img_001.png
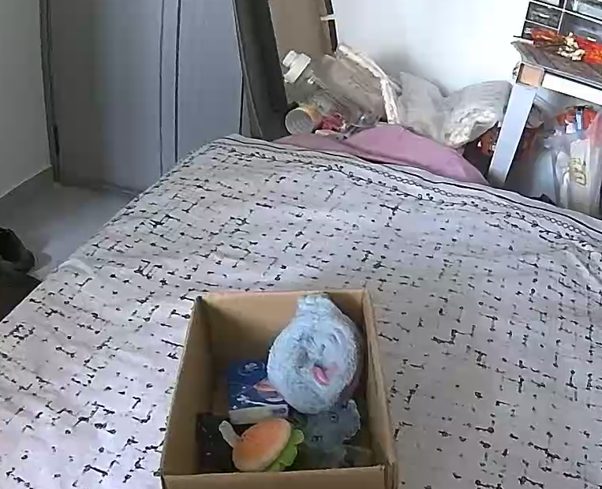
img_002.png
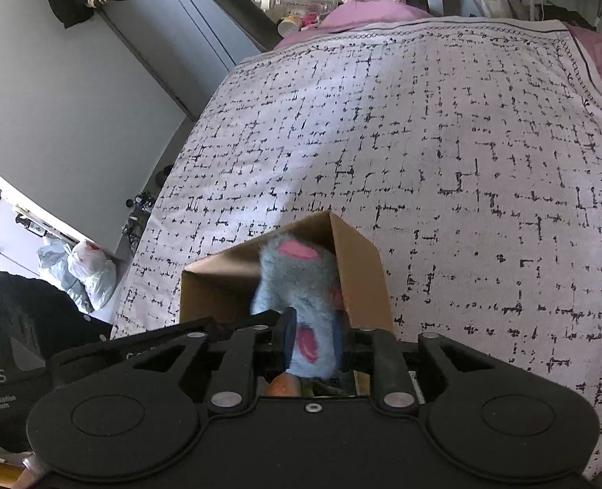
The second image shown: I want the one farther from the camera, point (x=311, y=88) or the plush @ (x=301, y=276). Point (x=311, y=88)
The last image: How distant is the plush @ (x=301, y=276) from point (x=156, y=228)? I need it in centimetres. 35.9 cm
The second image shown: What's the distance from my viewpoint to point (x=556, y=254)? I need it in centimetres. 18.6 cm
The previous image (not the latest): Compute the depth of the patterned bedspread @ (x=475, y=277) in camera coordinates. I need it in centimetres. 69.7 cm
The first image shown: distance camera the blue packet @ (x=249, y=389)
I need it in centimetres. 49.7 cm
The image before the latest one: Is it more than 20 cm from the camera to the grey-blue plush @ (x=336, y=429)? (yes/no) Yes
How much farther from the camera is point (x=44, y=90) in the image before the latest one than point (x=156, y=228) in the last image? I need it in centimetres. 132.8 cm
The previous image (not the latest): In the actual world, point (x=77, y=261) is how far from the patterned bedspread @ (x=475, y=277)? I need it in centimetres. 49.2 cm
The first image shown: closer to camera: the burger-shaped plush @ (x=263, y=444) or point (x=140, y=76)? The burger-shaped plush @ (x=263, y=444)
